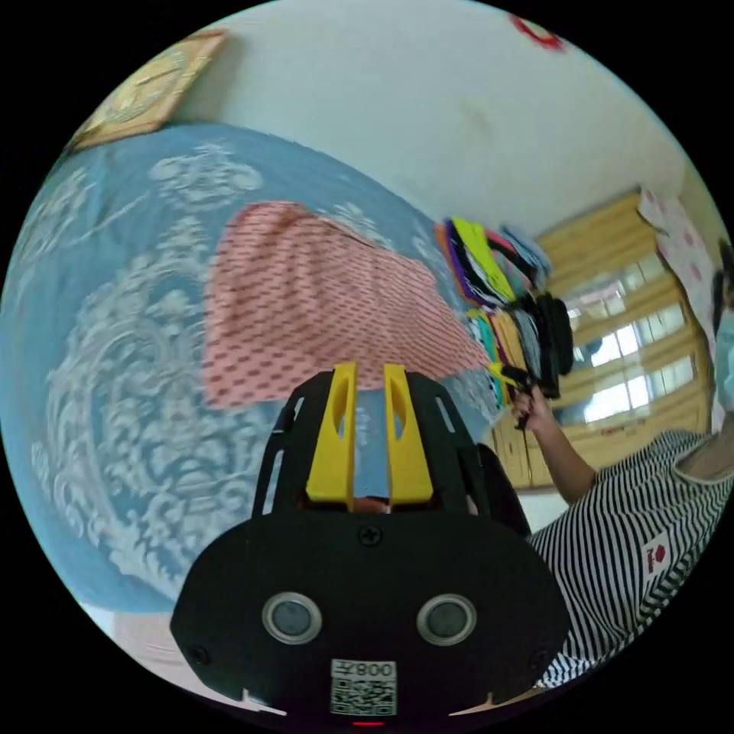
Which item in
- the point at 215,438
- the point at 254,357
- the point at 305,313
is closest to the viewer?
the point at 215,438

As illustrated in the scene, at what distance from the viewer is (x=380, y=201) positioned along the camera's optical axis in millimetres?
775

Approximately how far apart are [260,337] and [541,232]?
2.489 m

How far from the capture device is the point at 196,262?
27.5 centimetres

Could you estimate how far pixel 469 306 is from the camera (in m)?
1.023

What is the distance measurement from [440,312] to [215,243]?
26.79 inches

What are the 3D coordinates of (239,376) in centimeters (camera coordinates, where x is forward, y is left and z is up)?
(28.6, 19.5, -0.5)

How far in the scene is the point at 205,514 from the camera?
0.647 feet

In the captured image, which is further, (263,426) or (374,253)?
(374,253)

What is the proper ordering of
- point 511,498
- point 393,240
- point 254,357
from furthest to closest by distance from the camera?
point 393,240 → point 511,498 → point 254,357

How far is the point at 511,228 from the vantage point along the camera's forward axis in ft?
4.139

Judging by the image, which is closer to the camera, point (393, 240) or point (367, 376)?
point (367, 376)

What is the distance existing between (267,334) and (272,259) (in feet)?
0.509

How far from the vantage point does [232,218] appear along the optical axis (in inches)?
13.10

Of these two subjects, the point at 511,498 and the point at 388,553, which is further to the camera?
the point at 511,498

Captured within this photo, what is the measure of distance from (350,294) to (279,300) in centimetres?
17.3

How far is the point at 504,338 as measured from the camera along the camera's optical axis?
2.816 ft

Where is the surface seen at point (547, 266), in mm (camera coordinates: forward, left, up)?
(1173, -1338, 809)

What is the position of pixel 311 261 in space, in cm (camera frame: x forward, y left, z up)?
(41.2, 12.6, 23.9)

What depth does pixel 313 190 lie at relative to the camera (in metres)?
0.516

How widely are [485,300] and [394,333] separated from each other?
0.772 metres

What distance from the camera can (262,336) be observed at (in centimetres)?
32.2

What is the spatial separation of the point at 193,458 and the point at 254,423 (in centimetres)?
10.6
